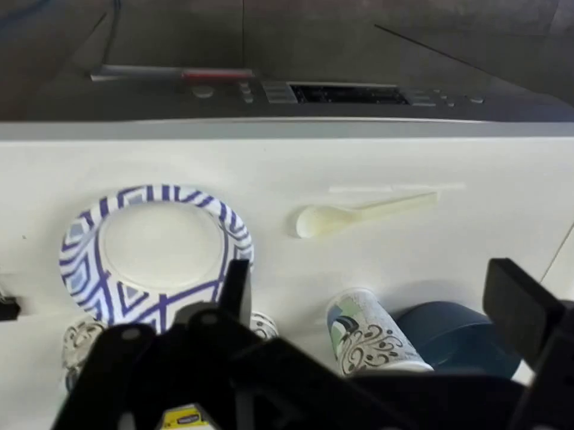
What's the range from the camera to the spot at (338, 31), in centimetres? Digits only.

121.1

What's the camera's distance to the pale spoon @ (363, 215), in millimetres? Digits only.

423

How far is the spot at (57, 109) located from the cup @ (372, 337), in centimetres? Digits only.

35.3

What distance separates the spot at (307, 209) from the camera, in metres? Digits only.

0.405

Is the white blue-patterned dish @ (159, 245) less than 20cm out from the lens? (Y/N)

N

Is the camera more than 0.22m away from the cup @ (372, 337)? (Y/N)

Y

